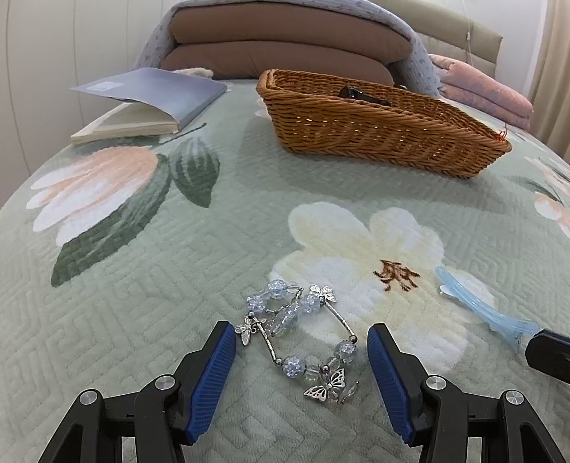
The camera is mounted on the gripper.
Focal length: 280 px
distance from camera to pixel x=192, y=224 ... 17.4 centimetres.
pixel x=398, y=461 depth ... 7.5 centimetres.
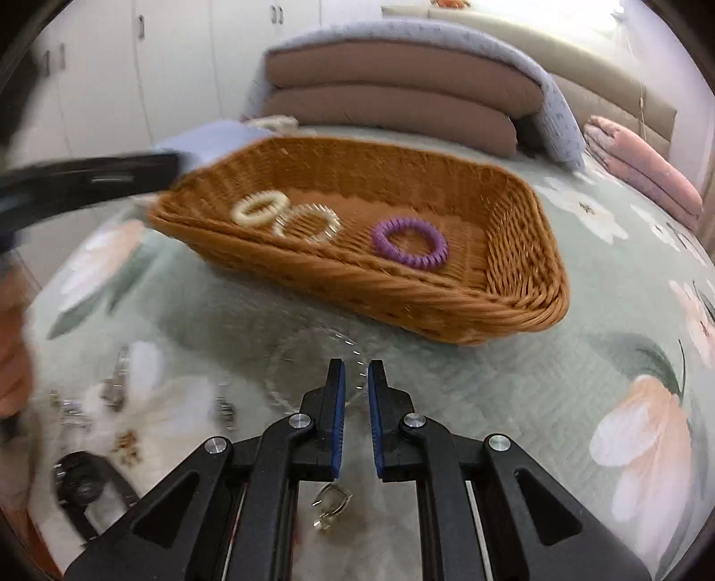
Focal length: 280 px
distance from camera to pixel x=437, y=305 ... 10.5 centimetres.
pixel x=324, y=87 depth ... 48.7 centimetres.
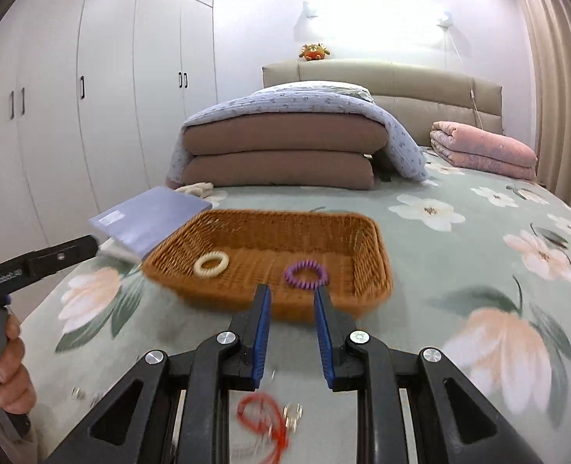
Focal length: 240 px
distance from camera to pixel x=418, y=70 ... 120.8 centimetres.
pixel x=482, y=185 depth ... 68.1 centimetres.
